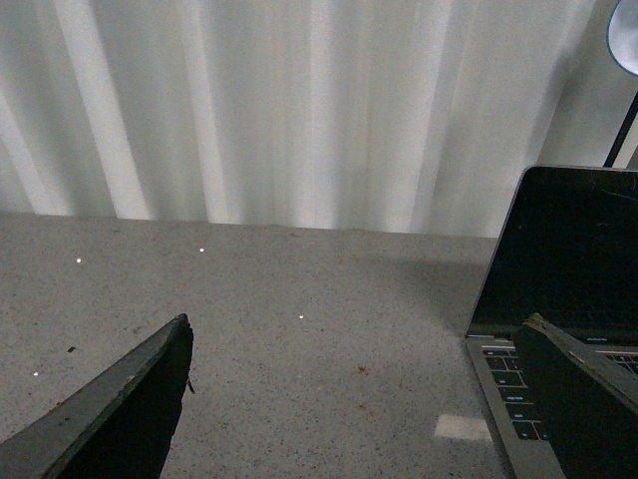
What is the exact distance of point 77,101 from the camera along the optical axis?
1.922 ft

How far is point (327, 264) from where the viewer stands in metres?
0.564

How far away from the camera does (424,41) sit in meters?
0.487

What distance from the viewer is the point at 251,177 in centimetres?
62.8

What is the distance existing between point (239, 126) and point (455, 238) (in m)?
0.377

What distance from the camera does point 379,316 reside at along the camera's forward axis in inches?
18.67

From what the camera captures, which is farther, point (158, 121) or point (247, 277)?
point (158, 121)

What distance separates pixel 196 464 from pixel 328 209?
0.410 meters

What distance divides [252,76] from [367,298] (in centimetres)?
34.0

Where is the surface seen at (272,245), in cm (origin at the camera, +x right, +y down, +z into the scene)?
(-7.0, 0.1, 60.2)

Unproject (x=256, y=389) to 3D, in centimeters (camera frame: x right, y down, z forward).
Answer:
(-5.9, 13.8, 37.9)

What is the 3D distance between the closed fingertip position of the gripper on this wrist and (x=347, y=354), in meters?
0.334

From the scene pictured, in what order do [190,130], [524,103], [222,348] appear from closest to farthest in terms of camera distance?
[222,348] < [524,103] < [190,130]

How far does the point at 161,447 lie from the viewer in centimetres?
8.5

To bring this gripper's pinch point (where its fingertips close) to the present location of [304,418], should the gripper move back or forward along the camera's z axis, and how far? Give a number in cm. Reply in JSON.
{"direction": "forward", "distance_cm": 25.3}

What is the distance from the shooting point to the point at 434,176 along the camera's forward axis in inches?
23.57

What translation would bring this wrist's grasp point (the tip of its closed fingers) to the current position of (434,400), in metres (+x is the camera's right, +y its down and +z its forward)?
(0.100, 0.126, 0.274)

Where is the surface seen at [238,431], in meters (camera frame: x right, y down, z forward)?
(-0.069, 0.160, 0.341)

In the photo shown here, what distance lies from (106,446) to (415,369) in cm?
37.8

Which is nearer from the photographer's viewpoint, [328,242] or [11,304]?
[11,304]

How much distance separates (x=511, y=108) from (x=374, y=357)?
39.3 cm

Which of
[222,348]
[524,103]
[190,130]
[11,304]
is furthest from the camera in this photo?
[190,130]

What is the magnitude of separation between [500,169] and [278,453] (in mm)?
496

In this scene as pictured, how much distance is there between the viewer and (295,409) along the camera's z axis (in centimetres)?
36.1

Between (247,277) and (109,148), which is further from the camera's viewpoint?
(109,148)

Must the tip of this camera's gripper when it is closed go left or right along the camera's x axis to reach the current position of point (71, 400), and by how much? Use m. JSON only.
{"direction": "left", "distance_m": 0.052}

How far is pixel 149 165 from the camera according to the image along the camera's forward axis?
625mm
